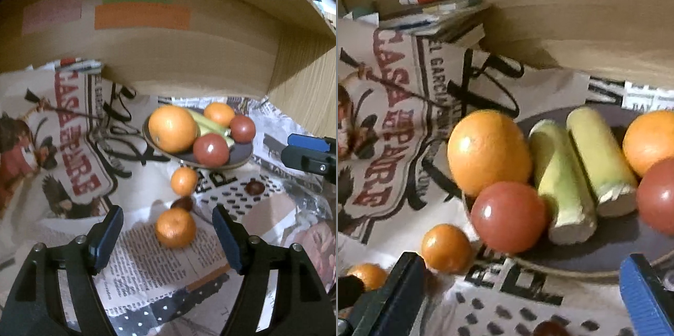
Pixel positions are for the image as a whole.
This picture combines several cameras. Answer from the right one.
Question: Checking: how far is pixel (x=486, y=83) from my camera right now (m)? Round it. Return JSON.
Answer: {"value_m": 0.36}

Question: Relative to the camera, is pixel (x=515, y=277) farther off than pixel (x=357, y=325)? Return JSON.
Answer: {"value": true}

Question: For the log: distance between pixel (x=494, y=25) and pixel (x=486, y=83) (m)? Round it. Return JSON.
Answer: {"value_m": 0.09}

